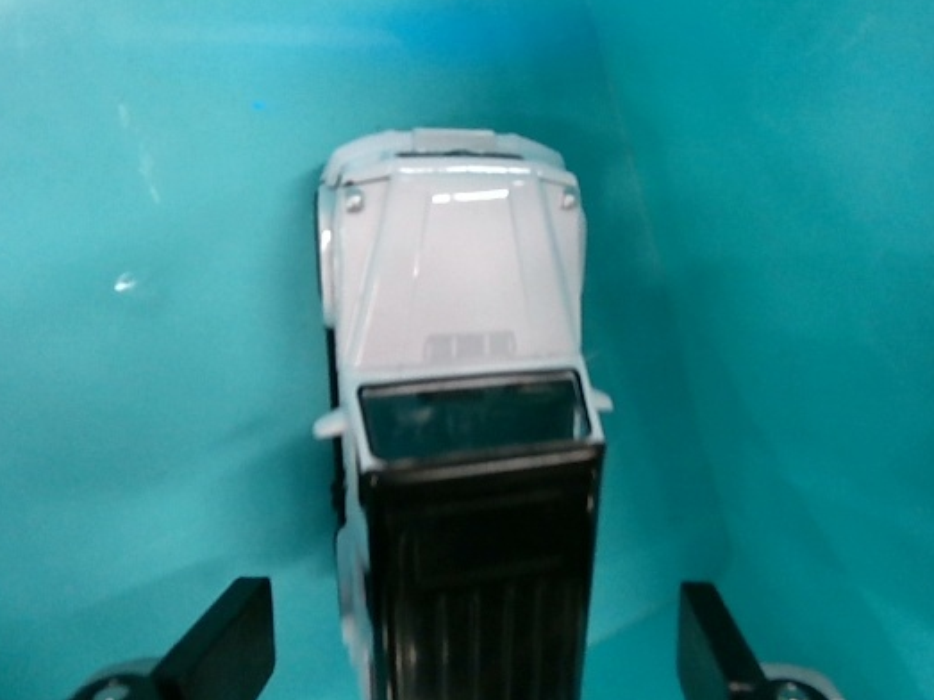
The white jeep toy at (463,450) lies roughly 6.5 centimetres from the fingertips.
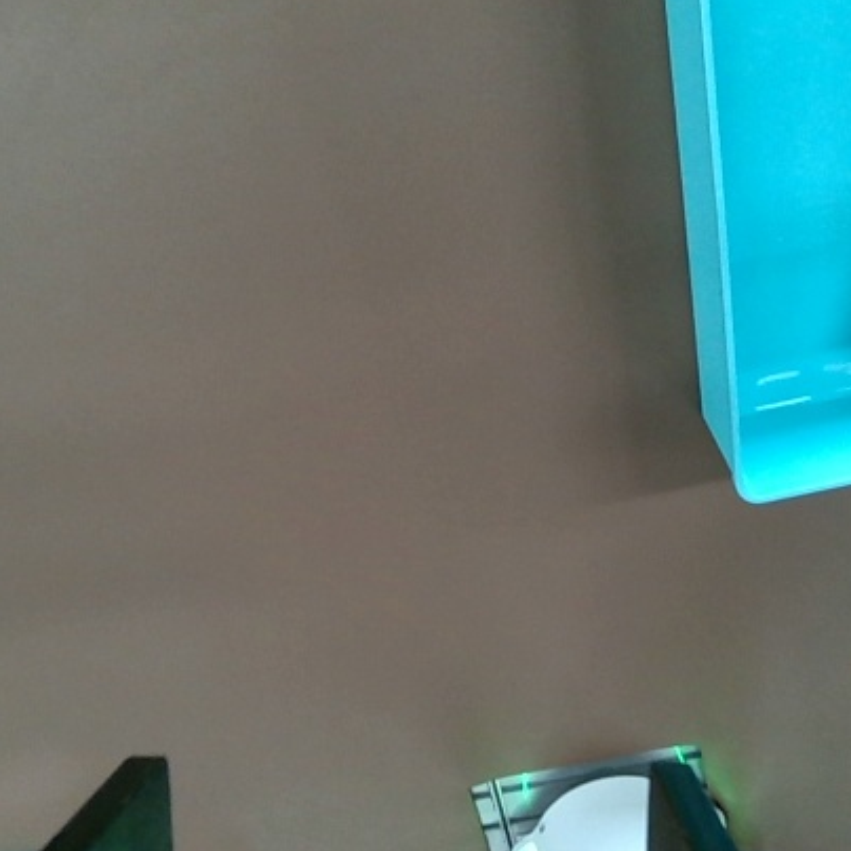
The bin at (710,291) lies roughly 36.3 centimetres from the fingertips.
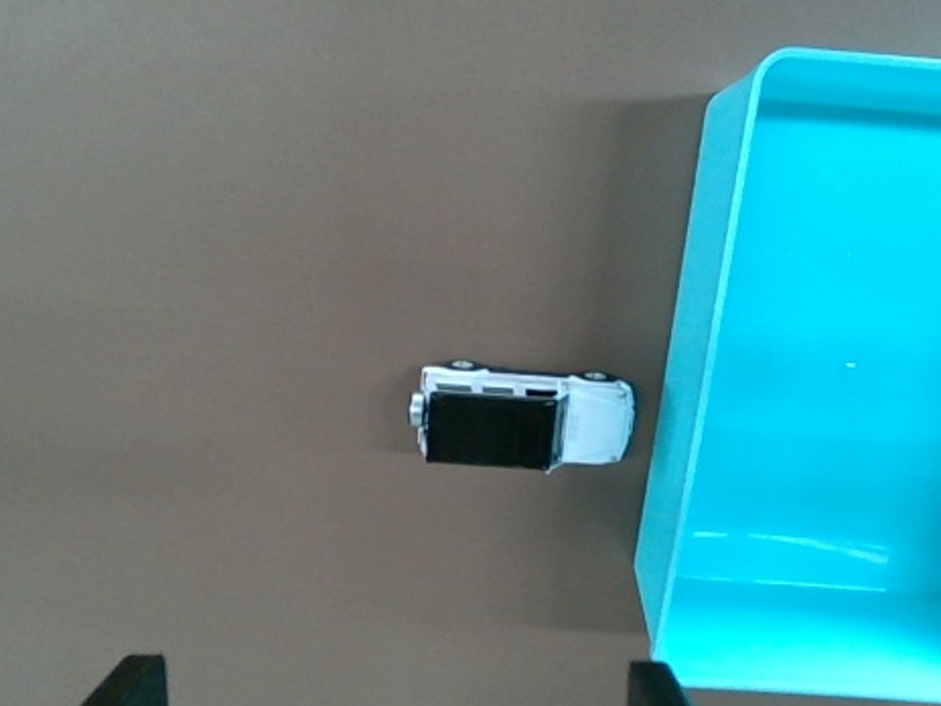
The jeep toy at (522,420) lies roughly 27.6 centimetres from the fingertips.
